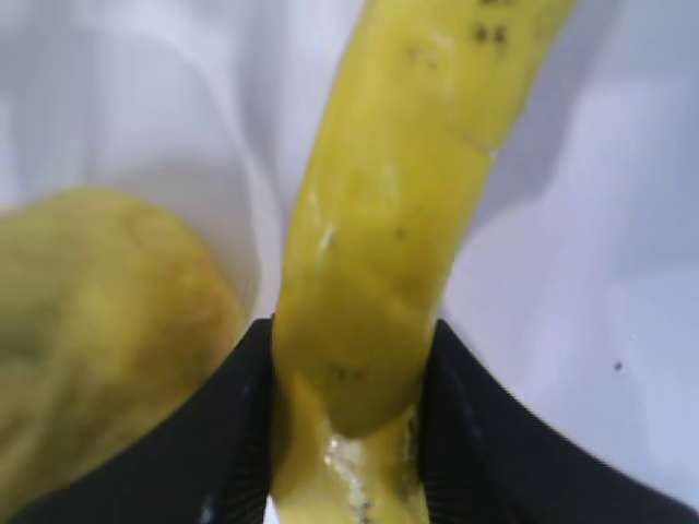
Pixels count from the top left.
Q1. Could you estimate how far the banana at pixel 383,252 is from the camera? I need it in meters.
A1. 0.092 m

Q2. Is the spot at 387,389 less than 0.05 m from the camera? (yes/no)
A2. no

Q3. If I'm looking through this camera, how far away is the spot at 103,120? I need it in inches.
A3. 5.7 in

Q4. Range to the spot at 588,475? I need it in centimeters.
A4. 6.4 cm

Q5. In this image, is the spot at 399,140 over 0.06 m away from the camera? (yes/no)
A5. yes

